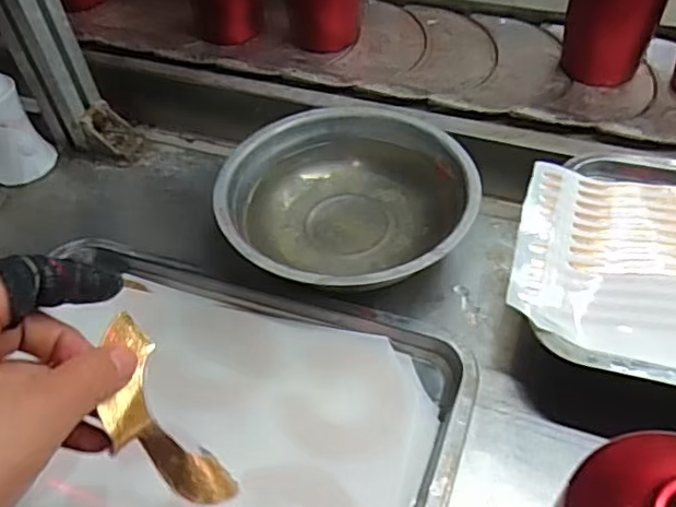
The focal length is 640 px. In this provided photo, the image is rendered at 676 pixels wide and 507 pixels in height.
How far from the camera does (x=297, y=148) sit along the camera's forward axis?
0.56m

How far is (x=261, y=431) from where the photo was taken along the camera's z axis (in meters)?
0.42

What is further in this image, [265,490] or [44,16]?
[44,16]

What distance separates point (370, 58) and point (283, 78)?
10.0 cm

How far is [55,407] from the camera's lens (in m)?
0.23

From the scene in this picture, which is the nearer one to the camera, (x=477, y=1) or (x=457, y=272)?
(x=457, y=272)

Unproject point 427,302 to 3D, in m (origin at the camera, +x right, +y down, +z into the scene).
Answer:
(0.068, 0.037, 0.485)

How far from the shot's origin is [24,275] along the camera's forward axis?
0.839ft

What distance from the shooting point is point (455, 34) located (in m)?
0.70

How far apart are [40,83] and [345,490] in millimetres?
447

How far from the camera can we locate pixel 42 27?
544 mm

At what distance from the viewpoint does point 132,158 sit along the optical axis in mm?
621

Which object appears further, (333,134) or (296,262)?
(333,134)

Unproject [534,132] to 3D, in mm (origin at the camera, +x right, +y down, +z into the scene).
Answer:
(172, -105, 555)

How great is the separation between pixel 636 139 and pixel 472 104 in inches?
5.76

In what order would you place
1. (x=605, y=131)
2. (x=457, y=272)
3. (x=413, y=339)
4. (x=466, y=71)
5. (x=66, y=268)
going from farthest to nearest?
(x=466, y=71), (x=605, y=131), (x=457, y=272), (x=413, y=339), (x=66, y=268)

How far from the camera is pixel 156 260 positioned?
1.686 ft

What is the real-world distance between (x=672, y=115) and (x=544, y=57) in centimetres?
14.1

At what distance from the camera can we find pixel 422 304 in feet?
1.59

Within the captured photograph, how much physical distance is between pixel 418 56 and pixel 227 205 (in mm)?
301

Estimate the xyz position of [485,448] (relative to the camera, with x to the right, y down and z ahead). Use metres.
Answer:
(0.094, 0.125, 0.407)

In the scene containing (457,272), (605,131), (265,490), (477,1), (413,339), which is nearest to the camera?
(265,490)

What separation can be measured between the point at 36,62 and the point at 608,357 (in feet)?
1.70
